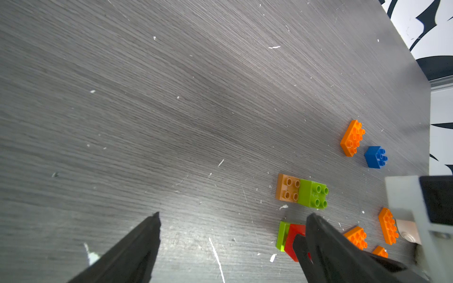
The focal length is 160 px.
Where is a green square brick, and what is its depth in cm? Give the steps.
Position in the image: (313, 191)
Endpoints: (299, 192), (325, 196)
Apparent span = √((325 − 299)² + (196 − 192)²) = 26 px
True span ≈ 3.7 cm
Distance = focal length × true span ÷ apparent span = 160 × 3.7 ÷ 26 = 22.8 cm
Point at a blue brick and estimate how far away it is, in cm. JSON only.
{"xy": [375, 157], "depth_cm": 31.6}
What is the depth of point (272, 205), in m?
0.212
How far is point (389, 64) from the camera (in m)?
0.425
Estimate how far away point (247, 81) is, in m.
0.206
